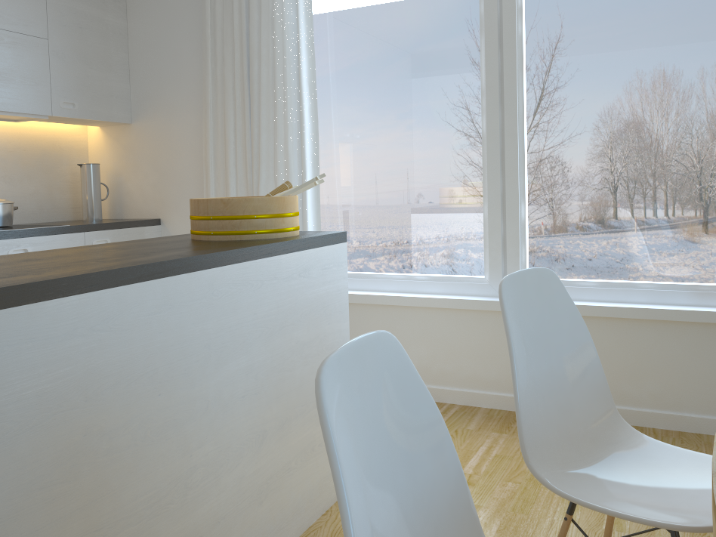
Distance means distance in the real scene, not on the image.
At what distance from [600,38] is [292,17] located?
1584 mm

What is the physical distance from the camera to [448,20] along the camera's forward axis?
130 inches

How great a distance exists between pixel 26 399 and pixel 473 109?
8.51 ft

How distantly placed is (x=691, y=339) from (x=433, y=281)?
1.21 meters

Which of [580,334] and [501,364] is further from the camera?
[501,364]

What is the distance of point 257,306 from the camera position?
1.94 metres

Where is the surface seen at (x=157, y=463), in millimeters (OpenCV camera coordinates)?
(-467, 452, 1585)

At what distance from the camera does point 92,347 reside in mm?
1392

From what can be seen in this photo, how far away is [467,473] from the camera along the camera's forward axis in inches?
104

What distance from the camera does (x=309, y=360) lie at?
87.5 inches

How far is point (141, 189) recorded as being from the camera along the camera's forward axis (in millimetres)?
4172

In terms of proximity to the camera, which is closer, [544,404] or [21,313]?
[21,313]

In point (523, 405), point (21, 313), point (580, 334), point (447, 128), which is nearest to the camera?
point (21, 313)

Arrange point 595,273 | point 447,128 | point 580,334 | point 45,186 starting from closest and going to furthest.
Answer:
point 580,334 < point 595,273 < point 447,128 < point 45,186

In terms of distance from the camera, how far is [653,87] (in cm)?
295

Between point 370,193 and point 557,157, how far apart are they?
100 centimetres

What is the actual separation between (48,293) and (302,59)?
2.52 metres

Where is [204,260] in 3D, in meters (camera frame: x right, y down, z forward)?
(-0.39, -0.02, 1.71)

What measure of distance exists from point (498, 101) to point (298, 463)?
198cm

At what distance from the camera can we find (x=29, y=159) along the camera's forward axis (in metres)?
3.94

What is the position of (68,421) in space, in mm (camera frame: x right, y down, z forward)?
(-576, 302, 1345)

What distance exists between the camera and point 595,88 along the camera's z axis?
3058mm

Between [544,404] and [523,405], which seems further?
[544,404]
